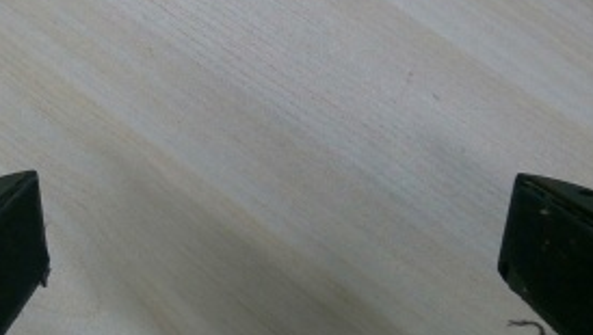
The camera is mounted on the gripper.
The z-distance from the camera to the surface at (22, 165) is 13.3 cm.
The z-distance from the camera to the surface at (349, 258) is 14.0 cm.
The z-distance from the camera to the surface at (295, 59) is 14.9 cm.
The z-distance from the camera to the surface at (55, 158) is 13.4 cm.
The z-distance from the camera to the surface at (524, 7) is 16.1 cm.
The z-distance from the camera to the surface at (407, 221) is 14.4 cm.
